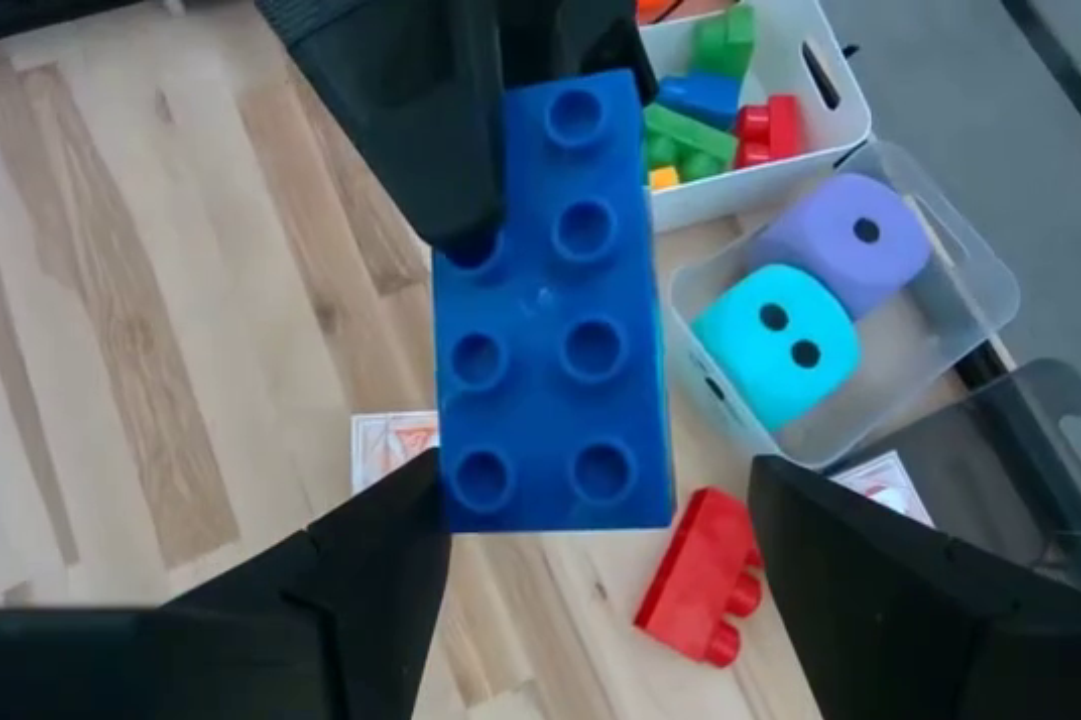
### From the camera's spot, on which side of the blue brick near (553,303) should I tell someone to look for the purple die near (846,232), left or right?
right

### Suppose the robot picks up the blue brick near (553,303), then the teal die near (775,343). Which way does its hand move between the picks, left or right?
right

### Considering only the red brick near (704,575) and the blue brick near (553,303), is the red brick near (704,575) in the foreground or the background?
the background

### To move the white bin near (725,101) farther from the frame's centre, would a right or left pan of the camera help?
left

